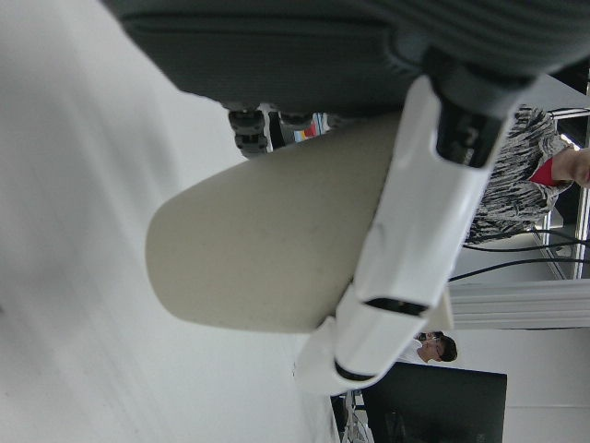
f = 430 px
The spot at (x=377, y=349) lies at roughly 97mm from the camera.
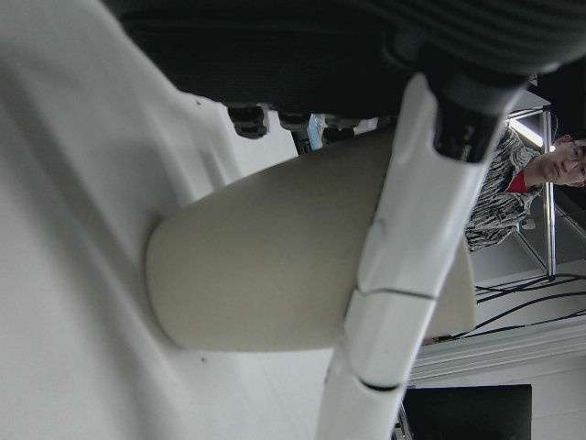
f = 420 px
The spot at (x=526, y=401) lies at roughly 1010mm from the camera.
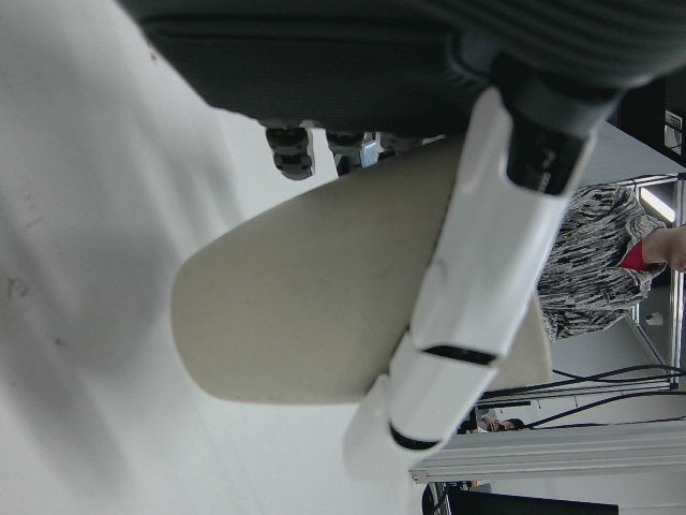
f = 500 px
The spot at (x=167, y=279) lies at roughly 225mm from the camera.
